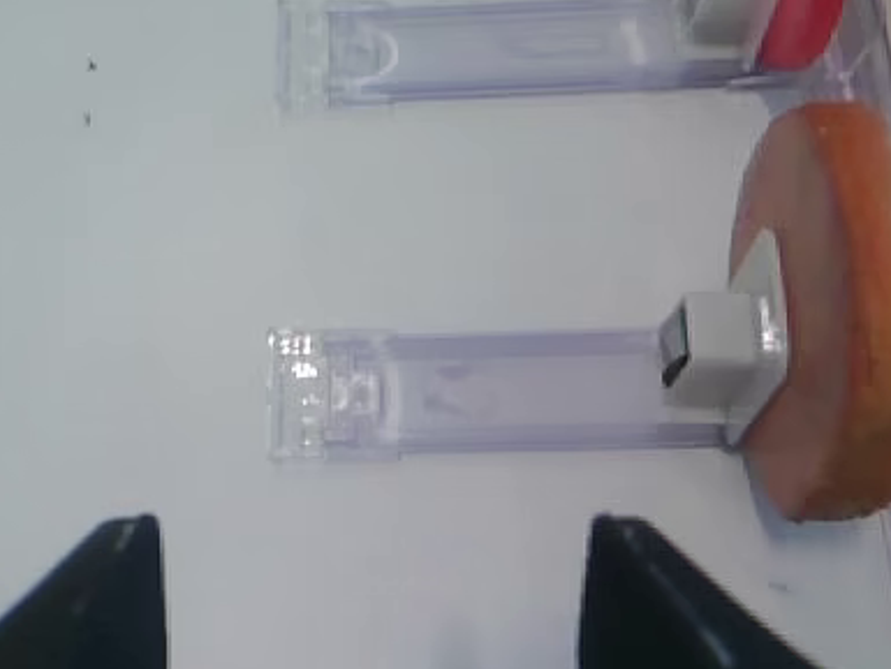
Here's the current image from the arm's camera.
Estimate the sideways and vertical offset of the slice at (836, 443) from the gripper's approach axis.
You'd move 9.6 cm to the right and 4.2 cm down.

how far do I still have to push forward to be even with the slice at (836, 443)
10.1 cm or so.

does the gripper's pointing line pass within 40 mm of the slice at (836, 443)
no

